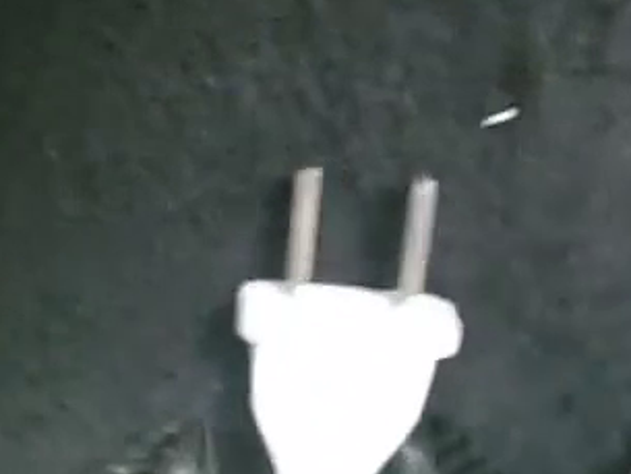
Are the camera and the two-prong plug near (334, 392) less than 200 mm apart?
Yep.
Camera-to-spot at (286, 104) range? Roughly is fine.
The spot at (286, 104) appears at a camera distance of 105 mm.
How far from the camera would you say the spot at (125, 346) is? Roughly is fine.
The spot at (125, 346) is at a depth of 110 mm.
60 mm — is the spot at (195, 423) closer than that to the camera?
Nope.
What distance is the spot at (224, 419) from the camera at? Roughly is fine.
From the lens, the spot at (224, 419) is about 114 mm away.
